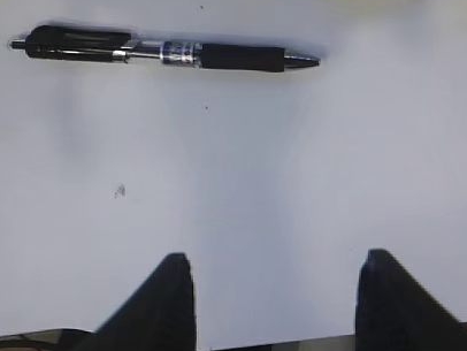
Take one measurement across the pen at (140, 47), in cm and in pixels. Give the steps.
Actual size ~ 14.4 cm
Endpoints: (15, 40), (316, 58)
Apparent size = sqrt((316 - 15)**2 + (58 - 40)**2) = 302 px
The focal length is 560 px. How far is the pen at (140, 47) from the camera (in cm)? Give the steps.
Distance from the camera = focal length * actual size / apparent size = 560 * 14.4 / 302 = 26.7 cm
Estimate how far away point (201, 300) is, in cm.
30.0
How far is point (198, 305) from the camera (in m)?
0.301
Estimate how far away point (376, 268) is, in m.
0.106
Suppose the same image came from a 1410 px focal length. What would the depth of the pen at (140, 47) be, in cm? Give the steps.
Distance from the camera = focal length * actual size / apparent size = 1410 * 14.4 / 302 = 67.2 cm
